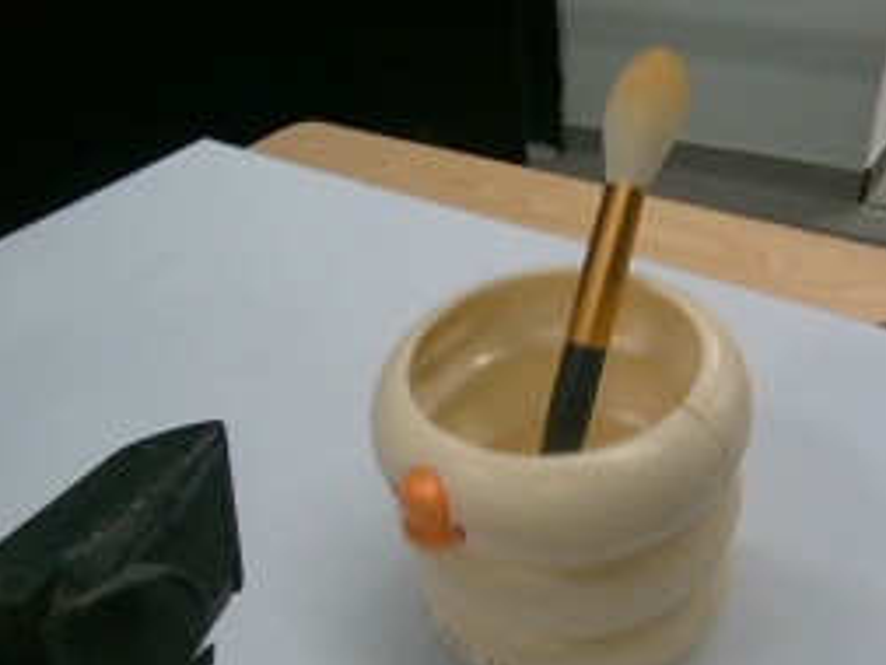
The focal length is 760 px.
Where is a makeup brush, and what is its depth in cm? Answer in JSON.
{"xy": [639, 127], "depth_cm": 20.3}
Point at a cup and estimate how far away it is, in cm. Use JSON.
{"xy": [572, 544], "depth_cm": 17.9}
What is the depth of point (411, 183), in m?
0.553
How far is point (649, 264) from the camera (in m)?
0.413
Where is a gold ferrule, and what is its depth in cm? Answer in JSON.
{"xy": [614, 236], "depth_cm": 20.7}
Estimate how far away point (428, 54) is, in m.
1.353
